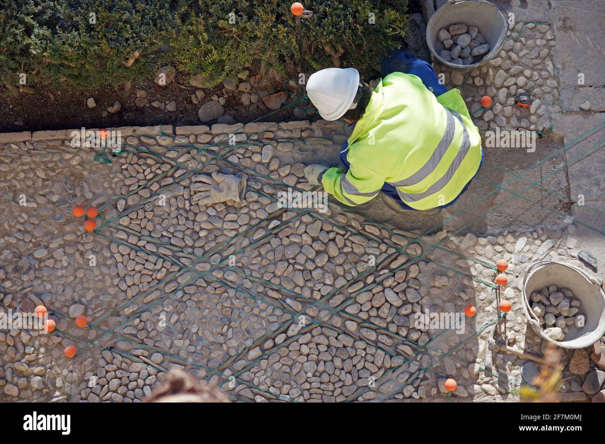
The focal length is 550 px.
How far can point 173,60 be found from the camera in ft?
17.4

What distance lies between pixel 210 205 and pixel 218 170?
34cm

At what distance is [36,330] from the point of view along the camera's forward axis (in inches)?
192

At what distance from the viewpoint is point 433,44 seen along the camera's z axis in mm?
5129

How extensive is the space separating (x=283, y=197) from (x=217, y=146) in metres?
0.80

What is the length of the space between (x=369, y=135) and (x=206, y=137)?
72.9 inches

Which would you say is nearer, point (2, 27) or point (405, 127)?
point (405, 127)

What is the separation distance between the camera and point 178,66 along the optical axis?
5379 millimetres

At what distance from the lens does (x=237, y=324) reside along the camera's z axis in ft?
16.0

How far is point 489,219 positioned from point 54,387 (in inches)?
165

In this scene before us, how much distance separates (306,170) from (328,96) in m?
1.16

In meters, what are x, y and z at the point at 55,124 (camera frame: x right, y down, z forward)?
(-2.44, -0.97, 5.44)

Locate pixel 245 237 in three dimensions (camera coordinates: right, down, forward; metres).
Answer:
(-0.52, 0.14, 5.04)

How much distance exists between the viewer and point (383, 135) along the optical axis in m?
3.94

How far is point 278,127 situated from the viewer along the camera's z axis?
204 inches

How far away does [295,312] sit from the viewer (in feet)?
16.0

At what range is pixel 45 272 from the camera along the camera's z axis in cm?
503

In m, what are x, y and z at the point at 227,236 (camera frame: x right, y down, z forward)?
(-0.68, 0.13, 5.03)

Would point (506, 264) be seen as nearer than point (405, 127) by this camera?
No

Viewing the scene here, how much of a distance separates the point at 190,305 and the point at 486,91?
342 centimetres
